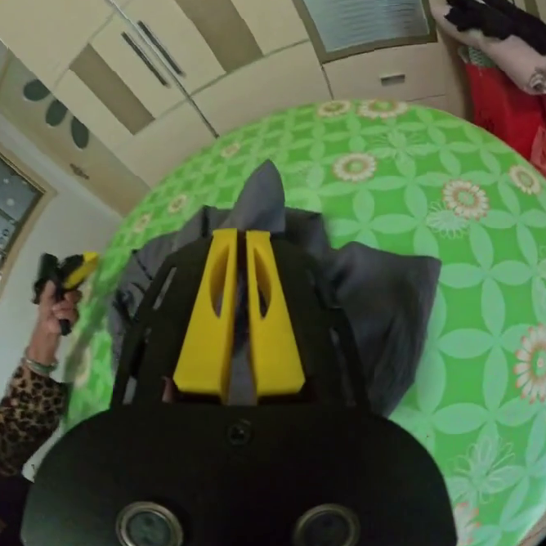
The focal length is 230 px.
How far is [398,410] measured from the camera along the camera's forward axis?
0.204m

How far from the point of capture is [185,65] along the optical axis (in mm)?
572

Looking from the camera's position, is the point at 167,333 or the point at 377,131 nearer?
the point at 167,333

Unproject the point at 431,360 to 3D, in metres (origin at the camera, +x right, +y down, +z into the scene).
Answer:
(0.179, 0.097, 0.213)

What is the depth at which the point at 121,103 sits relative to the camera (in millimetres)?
640

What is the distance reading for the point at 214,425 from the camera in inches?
1.82

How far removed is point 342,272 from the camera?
295mm

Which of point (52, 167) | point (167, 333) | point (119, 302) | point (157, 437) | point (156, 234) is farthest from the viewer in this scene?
point (52, 167)

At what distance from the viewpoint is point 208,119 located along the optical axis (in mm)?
778

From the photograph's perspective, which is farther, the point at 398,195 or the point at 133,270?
the point at 133,270

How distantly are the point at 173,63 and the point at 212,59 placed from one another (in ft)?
0.480

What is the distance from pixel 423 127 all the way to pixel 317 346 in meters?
0.544

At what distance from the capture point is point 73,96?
541 millimetres

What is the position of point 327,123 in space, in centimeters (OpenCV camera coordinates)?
(14.5, -36.9, 49.3)

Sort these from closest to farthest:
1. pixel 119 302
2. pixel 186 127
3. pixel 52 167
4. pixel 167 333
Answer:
pixel 167 333
pixel 119 302
pixel 186 127
pixel 52 167

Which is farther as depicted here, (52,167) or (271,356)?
(52,167)

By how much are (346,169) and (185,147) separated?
79.6 cm

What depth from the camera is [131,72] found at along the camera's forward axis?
1.778 feet

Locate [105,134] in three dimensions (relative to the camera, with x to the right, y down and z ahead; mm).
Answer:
(-758, -638, 747)

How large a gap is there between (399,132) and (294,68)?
0.523 meters

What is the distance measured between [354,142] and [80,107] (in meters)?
1.107

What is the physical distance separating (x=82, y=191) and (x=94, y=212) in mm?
264

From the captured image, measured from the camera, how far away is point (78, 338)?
52.5 centimetres
